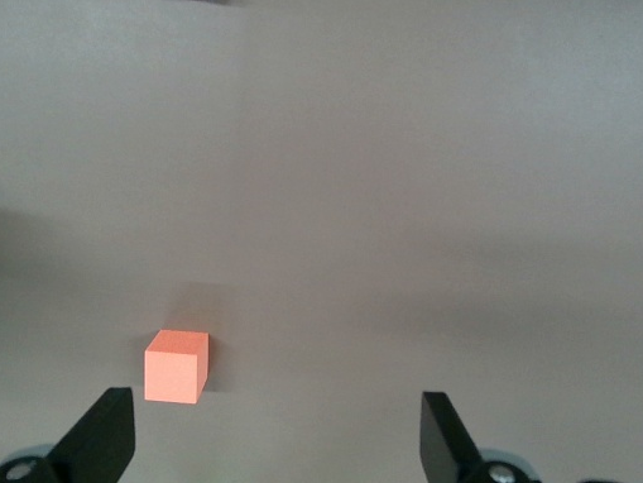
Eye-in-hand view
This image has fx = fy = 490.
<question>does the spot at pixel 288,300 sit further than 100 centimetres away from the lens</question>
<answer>no</answer>
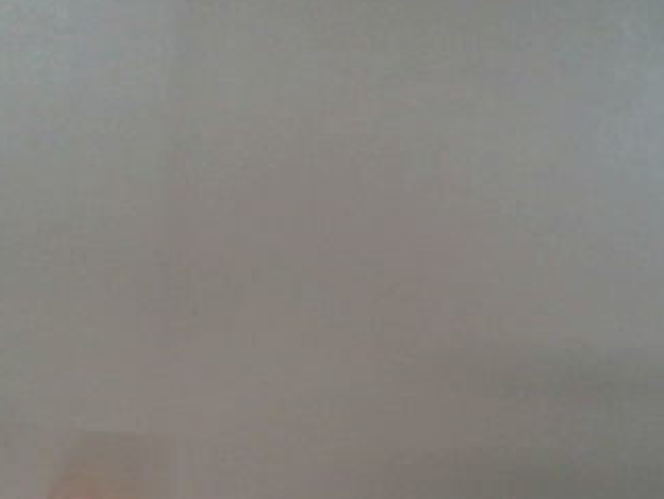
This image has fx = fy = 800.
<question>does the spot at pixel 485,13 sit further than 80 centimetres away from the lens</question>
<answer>no</answer>
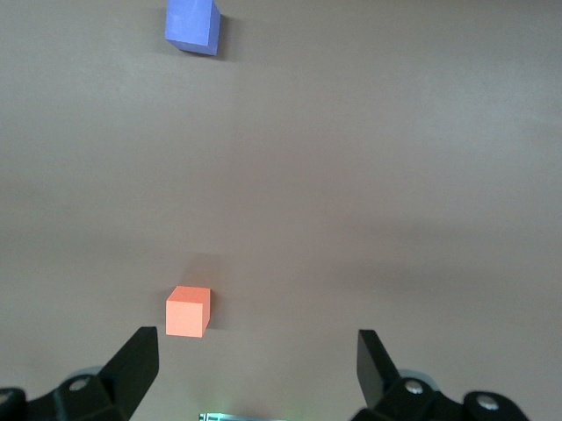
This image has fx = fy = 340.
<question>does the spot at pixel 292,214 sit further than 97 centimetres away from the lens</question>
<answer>no</answer>
